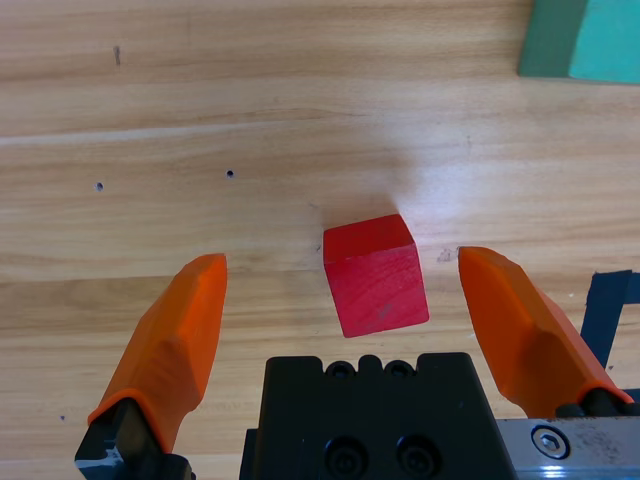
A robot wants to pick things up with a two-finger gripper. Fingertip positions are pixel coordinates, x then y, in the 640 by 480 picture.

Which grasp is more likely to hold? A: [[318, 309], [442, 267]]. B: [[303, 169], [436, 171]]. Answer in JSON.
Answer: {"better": "A", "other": "misses"}

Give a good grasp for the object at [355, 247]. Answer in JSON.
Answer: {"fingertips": [[311, 276], [433, 249]]}

